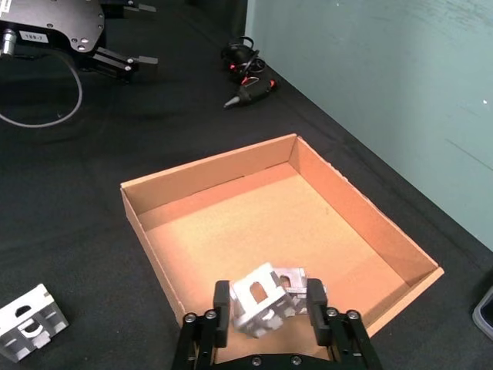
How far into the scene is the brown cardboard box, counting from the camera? 29.0 centimetres
